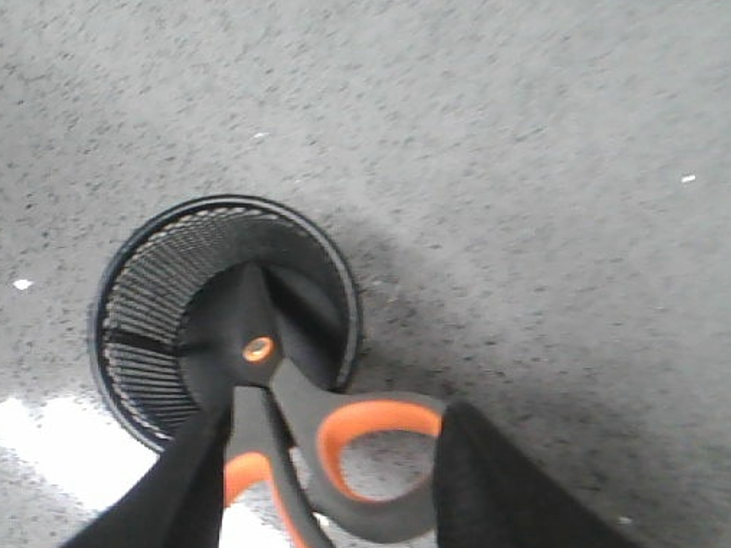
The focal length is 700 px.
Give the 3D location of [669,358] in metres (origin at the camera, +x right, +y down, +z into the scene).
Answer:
(0.135, 0.037, 0.323)

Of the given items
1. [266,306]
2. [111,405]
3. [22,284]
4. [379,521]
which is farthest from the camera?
[22,284]

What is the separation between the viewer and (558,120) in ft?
1.124

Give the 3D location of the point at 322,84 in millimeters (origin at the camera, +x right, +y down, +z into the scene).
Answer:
(-21, -93, 345)

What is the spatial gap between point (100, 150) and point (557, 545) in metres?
0.314

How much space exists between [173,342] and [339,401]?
0.127 m

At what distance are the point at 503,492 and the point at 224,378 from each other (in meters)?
0.241

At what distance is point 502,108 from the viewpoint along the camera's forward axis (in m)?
0.343

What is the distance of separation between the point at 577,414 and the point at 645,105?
150 millimetres

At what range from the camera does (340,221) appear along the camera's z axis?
333 mm

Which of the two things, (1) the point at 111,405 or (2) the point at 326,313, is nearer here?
(1) the point at 111,405

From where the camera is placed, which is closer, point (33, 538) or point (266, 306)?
point (266, 306)

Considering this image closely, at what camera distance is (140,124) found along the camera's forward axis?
34.0 centimetres

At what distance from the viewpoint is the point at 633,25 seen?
351 mm

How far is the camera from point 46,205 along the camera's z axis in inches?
13.08

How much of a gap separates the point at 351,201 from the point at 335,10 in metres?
0.099

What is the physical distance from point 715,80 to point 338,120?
0.181 m

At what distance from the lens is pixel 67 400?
12.44 inches

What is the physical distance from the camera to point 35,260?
327 mm

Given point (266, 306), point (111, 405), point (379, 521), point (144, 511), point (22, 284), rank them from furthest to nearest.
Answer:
point (22, 284)
point (266, 306)
point (111, 405)
point (379, 521)
point (144, 511)

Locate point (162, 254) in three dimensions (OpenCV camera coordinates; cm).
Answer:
(-7.3, -0.7, 25.1)

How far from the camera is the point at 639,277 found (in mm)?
329

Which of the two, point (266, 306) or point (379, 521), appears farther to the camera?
point (266, 306)
